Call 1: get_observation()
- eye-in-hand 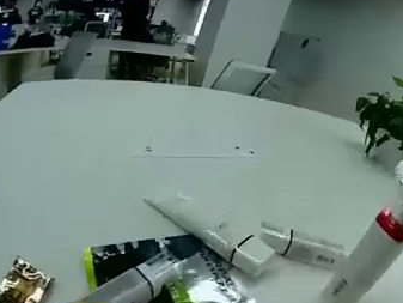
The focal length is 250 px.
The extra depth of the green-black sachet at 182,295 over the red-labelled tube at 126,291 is 1.3 inches.
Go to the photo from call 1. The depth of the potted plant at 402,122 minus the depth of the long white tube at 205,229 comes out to 14.2 inches.
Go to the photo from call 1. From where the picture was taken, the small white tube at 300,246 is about 11.0 inches away.
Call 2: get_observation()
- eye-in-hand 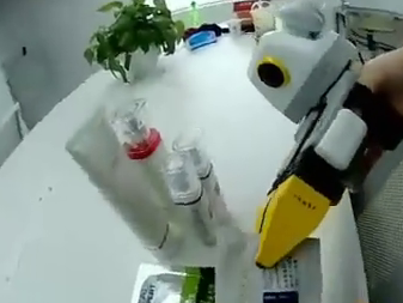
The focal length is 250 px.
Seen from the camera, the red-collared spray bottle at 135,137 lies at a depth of 9.9 inches.
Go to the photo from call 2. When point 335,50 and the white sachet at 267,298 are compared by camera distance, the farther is point 335,50.
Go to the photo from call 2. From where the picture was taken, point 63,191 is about 19.2 inches away.
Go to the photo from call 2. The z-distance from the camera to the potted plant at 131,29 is 31.6 inches.
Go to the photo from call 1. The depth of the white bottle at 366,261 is 7.4 inches.
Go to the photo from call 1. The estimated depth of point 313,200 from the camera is 17.1 inches.
